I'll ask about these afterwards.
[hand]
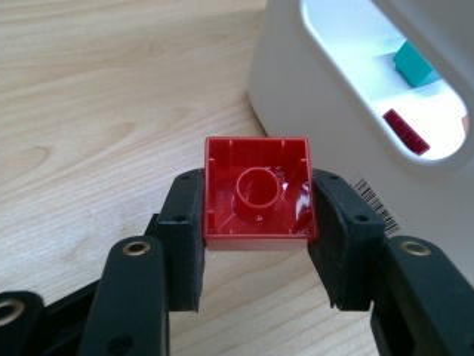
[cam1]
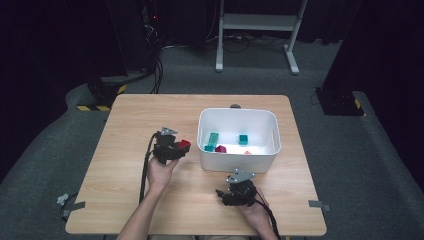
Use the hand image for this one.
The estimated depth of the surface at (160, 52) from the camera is 0.23 meters.
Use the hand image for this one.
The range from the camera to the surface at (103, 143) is 0.19 meters.
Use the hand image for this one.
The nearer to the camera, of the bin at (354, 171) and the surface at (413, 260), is the surface at (413, 260).
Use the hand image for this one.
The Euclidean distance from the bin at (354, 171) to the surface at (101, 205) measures 0.13 meters.
